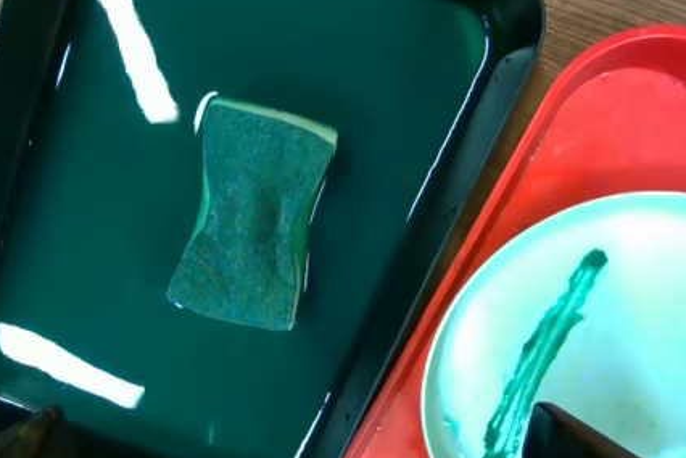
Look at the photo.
Width of the sponge located at x=269, y=149 greater than 100 millimetres? Return JSON. -> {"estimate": false}
Give the 3D distance separating the wet tray located at x=380, y=45 and the filmy plate located at x=683, y=360. I need it in millimeters. No need to be exact. Return JSON. -> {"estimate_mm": 208}
Estimate the physical length of the sponge located at x=269, y=149 from the picture. I need it in millimeters. No need to be exact. Return JSON. -> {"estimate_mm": 90}
